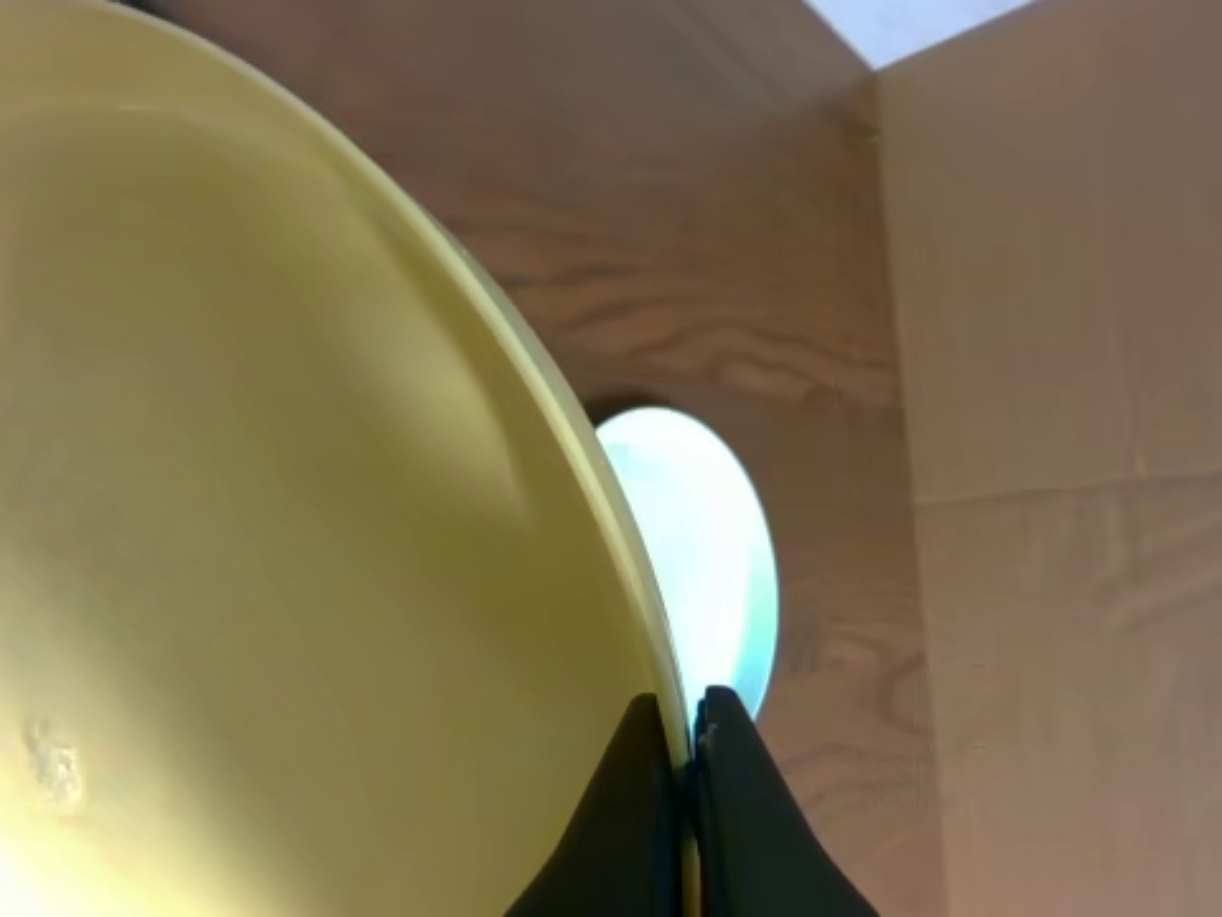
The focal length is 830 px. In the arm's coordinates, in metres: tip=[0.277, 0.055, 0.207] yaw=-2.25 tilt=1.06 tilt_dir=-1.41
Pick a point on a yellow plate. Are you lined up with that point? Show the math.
Yellow plate: at (238, 459)
Going straight down, the gripper lands at: (499, 746)
Error right in the picture: about -0.029 m
Error up in the picture: about 0.039 m
Picture right, in the arm's axes = (cos(yaw), sin(yaw)) = (cos(-2.25), sin(-2.25)) = (-0.628, -0.778)
Picture up, in the arm's axes = (-sin(yaw), cos(yaw)) = (0.778, -0.628)
Move = error right * picture right + error up * picture up = -0.029 * (-0.628, -0.778) + 0.039 * (0.778, -0.628) = (0.049, -0.002) m
Target = tip + move = (0.277, 0.055) + (0.049, -0.002) = (0.326, 0.053) m
Distance to move = sqrt(0.049^2 + (-0.002)^2) = 0.049 m
Lined up (within 0.02 m)? 0.049 >= 0.02, so no
